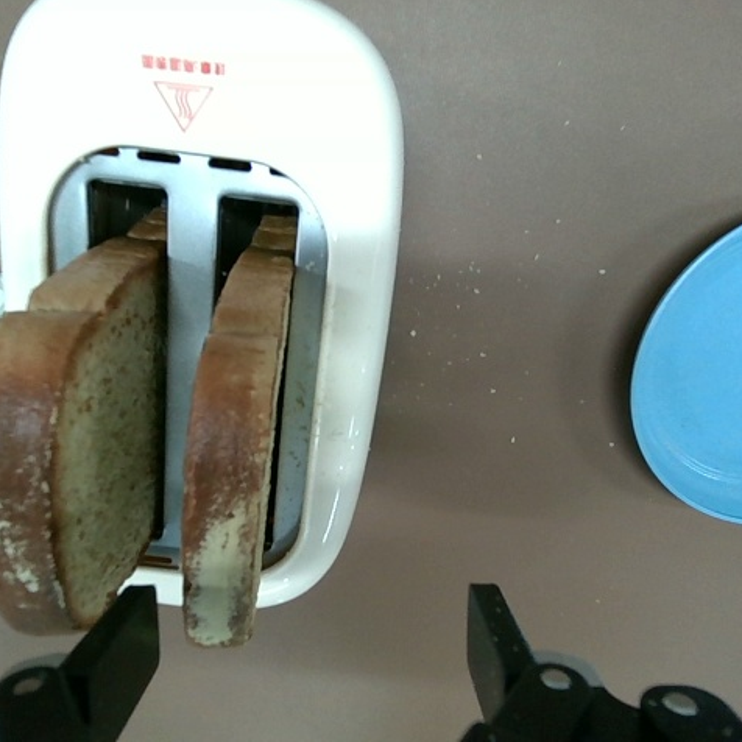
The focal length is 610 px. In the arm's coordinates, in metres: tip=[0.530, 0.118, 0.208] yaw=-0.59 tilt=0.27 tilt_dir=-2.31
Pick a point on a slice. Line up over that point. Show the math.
Slice: at (237, 384)
Going straight down, the gripper lands at: (328, 491)
Gap right in the picture: about -0.014 m
Gap up in the picture: about 0.065 m
Picture right, in the arm's axes = (cos(yaw), sin(yaw)) = (cos(-0.59), sin(-0.59)) = (0.831, -0.556)
Picture up, in the arm's axes = (-sin(yaw), cos(yaw)) = (0.556, 0.831)
Move = gap right * picture right + gap up * picture up = -0.014 * (0.831, -0.556) + 0.065 * (0.556, 0.831) = (0.025, 0.062) m
New position = tip + move = (0.530, 0.118) + (0.025, 0.062) = (0.555, 0.180) m
Distance to move = sqrt(0.025^2 + 0.062^2) = 0.067 m
Lined up to begin with (within 0.02 m)? 0.067 >= 0.02, so no
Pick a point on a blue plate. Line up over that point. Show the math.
Blue plate: at (739, 371)
Going straight down, the gripper lands at: (328, 491)
Gap right in the picture: about 0.236 m
Gap up in the picture: about -0.015 m (measured in the arm's xy plane; from this camera angle, the point appears above the landing spot)
Picture right, in the arm's axes = (cos(yaw), sin(yaw)) = (cos(-0.59), sin(-0.59)) = (0.831, -0.556)
Picture up, in the arm's axes = (-sin(yaw), cos(yaw)) = (0.556, 0.831)
Move = gap right * picture right + gap up * picture up = 0.236 * (0.831, -0.556) + (-0.015) * (0.556, 0.831) = (0.188, -0.144) m
New position = tip + move = (0.530, 0.118) + (0.188, -0.144) = (0.718, -0.026) m
Distance to move = sqrt(0.188^2 + (-0.144)^2) = 0.237 m
Lined up to begin with (within 0.02 m)? 0.237 >= 0.02, so no
